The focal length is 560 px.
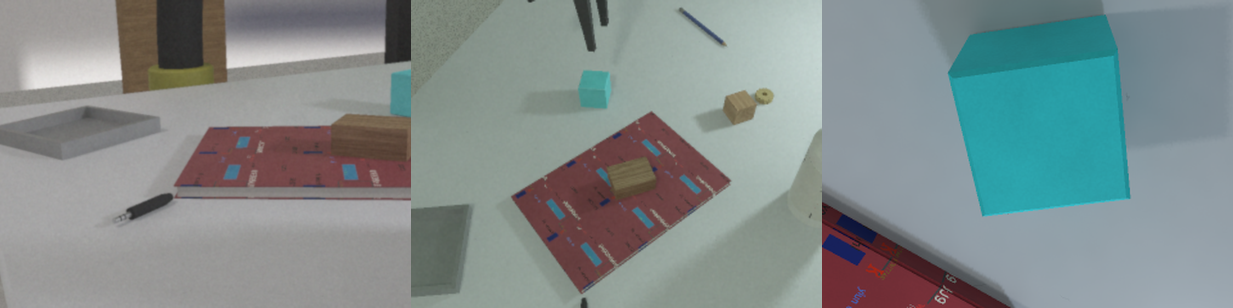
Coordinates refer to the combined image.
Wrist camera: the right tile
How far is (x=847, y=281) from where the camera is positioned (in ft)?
0.68

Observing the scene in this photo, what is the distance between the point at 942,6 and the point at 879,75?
0.100 feet

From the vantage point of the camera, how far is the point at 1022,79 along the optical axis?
5.39 inches

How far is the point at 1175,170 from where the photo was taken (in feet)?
0.63

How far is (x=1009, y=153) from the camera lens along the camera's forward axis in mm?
145

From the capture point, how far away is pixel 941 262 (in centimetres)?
21.2

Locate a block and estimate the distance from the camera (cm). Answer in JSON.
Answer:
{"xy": [1043, 115], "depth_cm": 14.1}

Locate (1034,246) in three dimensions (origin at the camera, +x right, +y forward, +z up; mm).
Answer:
(3, 207, -35)

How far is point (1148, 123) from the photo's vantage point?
0.18m

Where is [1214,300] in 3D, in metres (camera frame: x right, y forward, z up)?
(0.074, 0.214, -0.057)

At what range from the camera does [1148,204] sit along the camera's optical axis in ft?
0.65

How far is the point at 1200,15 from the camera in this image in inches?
6.65
